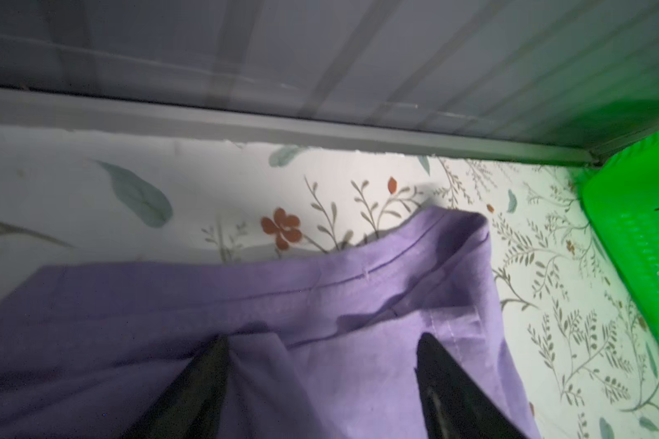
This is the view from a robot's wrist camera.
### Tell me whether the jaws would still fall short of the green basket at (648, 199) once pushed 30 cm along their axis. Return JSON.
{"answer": false}

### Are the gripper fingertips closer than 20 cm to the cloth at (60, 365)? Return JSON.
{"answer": true}

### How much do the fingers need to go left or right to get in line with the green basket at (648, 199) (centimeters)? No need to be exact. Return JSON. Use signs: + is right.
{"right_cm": 32}

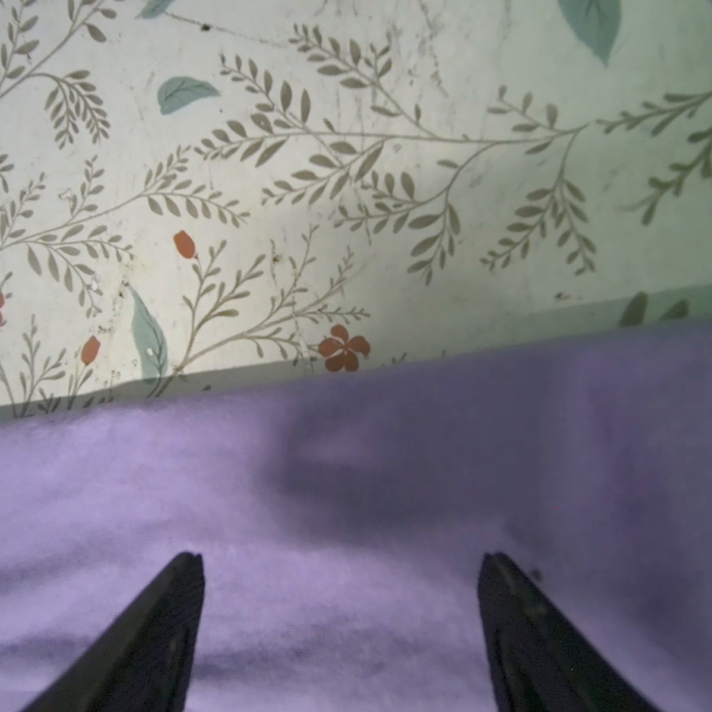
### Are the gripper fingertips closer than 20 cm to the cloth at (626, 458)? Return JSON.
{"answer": true}

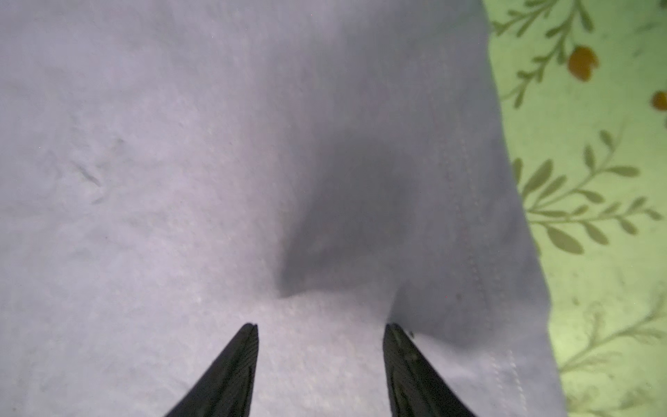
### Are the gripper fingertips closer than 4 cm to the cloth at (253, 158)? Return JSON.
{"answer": false}

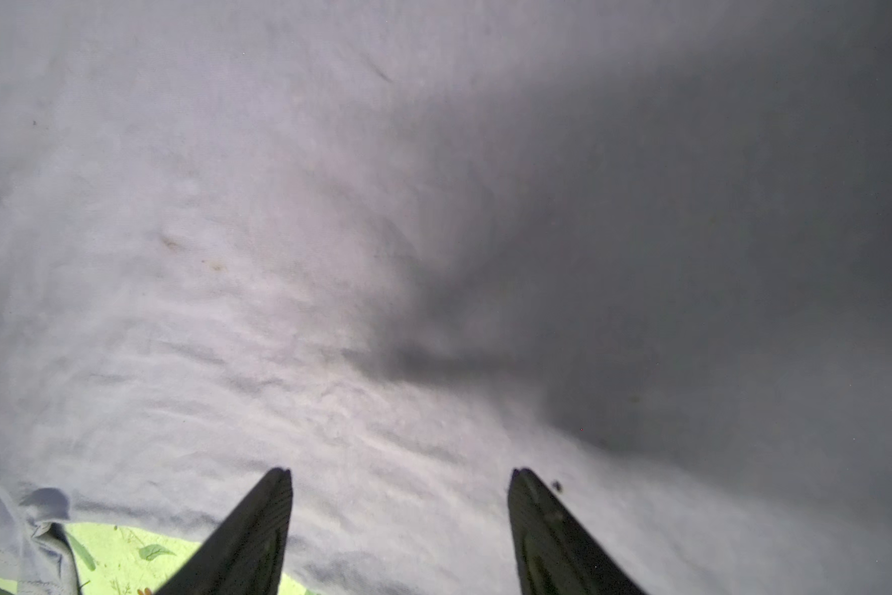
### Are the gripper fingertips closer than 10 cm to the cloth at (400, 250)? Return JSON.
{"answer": true}

